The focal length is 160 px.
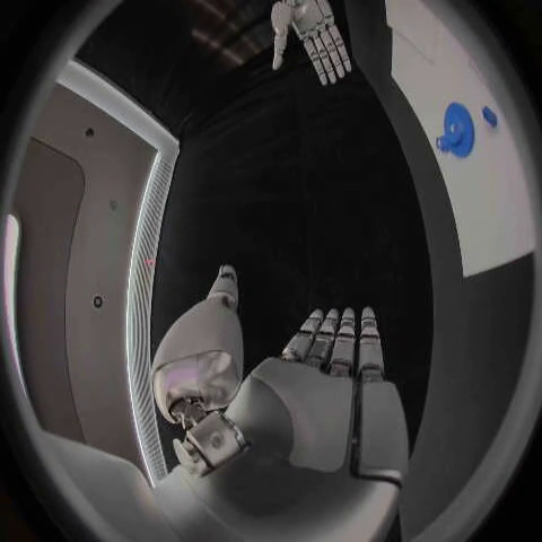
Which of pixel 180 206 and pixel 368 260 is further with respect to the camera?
pixel 180 206

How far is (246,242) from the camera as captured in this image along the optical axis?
0.81 metres

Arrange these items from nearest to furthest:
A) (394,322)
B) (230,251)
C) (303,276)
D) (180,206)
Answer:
(394,322) → (303,276) → (230,251) → (180,206)

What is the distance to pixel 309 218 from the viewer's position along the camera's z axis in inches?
26.13

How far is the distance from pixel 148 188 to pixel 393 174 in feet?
6.26

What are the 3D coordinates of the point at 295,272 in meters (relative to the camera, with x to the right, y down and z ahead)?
(0.089, -0.001, 0.598)

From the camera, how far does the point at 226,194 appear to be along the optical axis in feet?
3.03

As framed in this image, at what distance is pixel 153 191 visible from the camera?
1219 millimetres

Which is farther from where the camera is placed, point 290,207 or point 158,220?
point 158,220

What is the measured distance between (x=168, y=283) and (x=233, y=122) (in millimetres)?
1200

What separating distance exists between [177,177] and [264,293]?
4.736 ft

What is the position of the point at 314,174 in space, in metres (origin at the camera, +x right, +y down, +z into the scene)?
(0.202, -0.378, 0.668)

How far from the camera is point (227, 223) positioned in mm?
887

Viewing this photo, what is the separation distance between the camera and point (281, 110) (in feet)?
2.61

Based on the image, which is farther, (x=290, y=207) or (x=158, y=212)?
(x=158, y=212)

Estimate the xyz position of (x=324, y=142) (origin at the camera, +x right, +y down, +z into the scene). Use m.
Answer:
(0.266, -0.529, 0.653)

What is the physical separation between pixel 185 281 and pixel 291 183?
2.942 feet

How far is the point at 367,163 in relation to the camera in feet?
1.81

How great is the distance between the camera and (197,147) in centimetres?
121.1

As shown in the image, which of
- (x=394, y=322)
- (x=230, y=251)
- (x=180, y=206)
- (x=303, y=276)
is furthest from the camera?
(x=180, y=206)

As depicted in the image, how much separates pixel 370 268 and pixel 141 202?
1.82 meters

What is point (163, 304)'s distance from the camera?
1.18 meters

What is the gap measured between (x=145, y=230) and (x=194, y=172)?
2.225 ft
